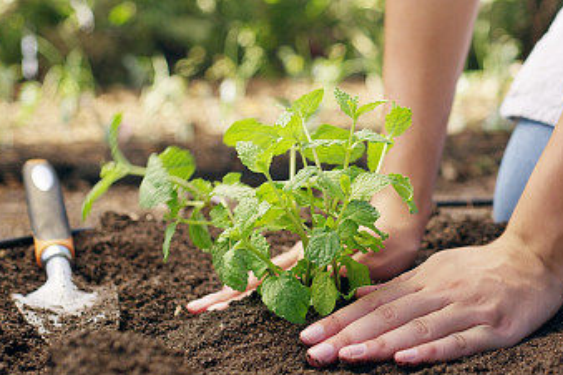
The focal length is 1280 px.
**Question:** Measure the young plant at x=281, y=204 for me, longest side. Answer in inches.
**Answer:** 8.0 inches.

**Question:** What's the depth of the young plant at x=281, y=204 in this frame, in inches?
**Answer:** 31.4 inches.

